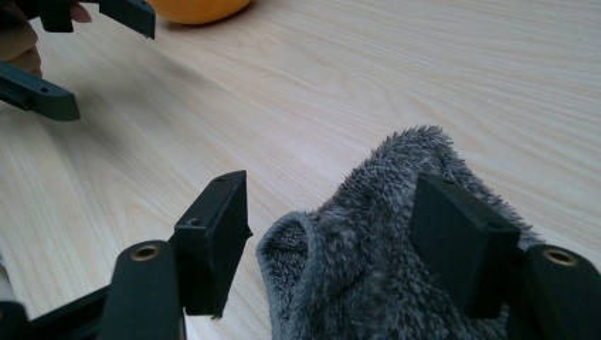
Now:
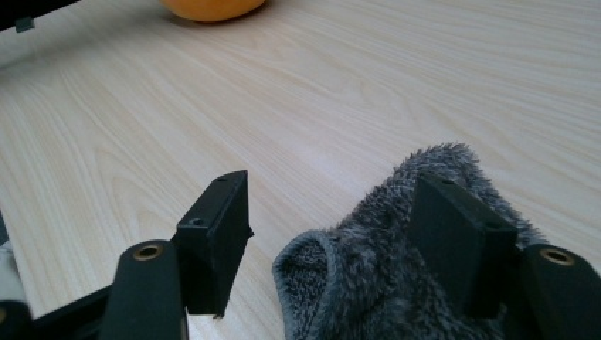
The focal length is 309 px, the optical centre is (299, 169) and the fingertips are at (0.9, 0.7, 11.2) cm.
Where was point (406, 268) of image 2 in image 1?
[382, 242]
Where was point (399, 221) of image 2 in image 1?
[376, 200]
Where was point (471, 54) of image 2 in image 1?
[447, 46]
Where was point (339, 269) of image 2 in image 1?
[319, 247]
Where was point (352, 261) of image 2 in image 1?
[331, 239]
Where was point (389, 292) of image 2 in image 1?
[369, 269]
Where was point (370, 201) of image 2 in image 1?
[349, 184]
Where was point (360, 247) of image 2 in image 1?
[340, 227]
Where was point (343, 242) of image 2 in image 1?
[323, 222]
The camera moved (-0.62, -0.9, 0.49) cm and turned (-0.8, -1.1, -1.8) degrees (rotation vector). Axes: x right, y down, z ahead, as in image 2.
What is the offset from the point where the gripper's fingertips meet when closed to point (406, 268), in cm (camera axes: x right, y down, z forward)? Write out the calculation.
Same point in image 1: (382, 242)
Lens distortion: small
With the camera's turn undone = (382, 242) rotated by (0.8, 1.1, 1.8) degrees = (386, 240)
Parallax in y = 240 - 268 = -28 px
Pixels from centre = 240 - 169 = 71 px
Depth = (focal length × move down - pixels from centre × move ahead) / parallax = (309 × (-0.9) - 71 × 0.49) / (-28) = (-278.1 - 34.79) / (-28) = -312.89 / (-28) = 11.2 cm
Right of the camera = (x - centre x) × depth / focal length = (406 - 299) × 11.2 / 309 = 3.9 cm
Down from the camera = (y - centre y) × depth / focal length = (268 - 169) × 11.2 / 309 = 3.6 cm
From the fingertips = (right, down, depth) - fingertips = (3.9, 3.6, 11.2) - (0.9, 0.7, 11.2) = (3.0, 2.9, 0.0) cm
Would the fingertips close on that exact spot? no
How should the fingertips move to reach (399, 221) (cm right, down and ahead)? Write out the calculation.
Same point in image 1: (376, 200)
Lens distortion: small
With the camera's turn undone = (376, 200) rotated by (0.8, 1.1, 1.8) degrees = (381, 198)
Parallax in y = 198 - 221 = -23 px
Pixels from centre = 198 - 169 = 29 px
Depth = (focal length × move down - pixels from centre × move ahead) / parallax = (309 × (-0.9) - 29 × 0.49) / (-23) = (-278.1 - 14.21) / (-23) = -292.31 / (-23) = 12.7 cm
Right of the camera = (x - centre x) × depth / focal length = (399 - 299) × 12.7 / 309 = 4.1 cm
Down from the camera = (y - centre y) × depth / focal length = (221 - 169) × 12.7 / 309 = 2.1 cm
From the fingertips = (right, down, depth) - fingertips = (4.1, 2.1, 12.7) - (0.9, 0.7, 11.2) = (3.2, 1.4, 1.5) cm
Would the fingertips close on that exact spot? no
